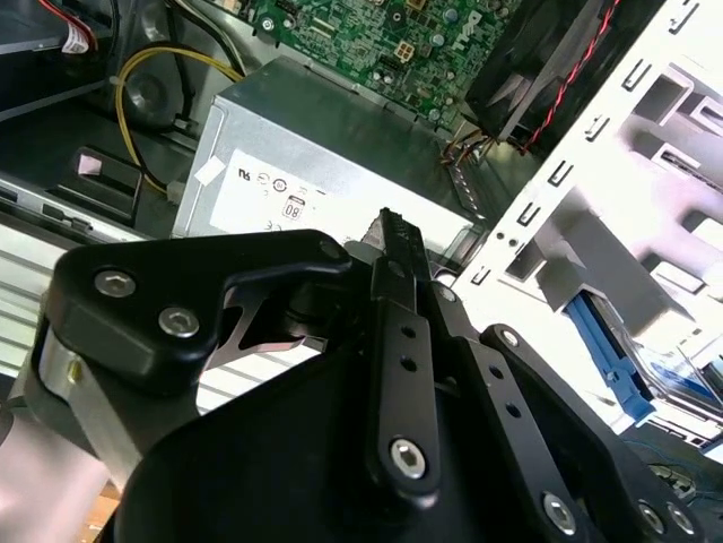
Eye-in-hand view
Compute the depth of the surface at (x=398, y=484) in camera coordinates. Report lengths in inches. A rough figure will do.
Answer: 2 in.
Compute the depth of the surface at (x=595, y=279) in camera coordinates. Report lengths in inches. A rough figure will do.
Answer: 13 in.
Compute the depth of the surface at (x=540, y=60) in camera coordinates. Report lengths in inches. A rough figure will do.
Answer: 8 in.
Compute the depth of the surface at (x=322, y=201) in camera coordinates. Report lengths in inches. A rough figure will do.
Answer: 9 in.
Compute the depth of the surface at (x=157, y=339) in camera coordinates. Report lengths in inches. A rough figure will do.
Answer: 3 in.
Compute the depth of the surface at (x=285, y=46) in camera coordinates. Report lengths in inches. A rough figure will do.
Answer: 12 in.
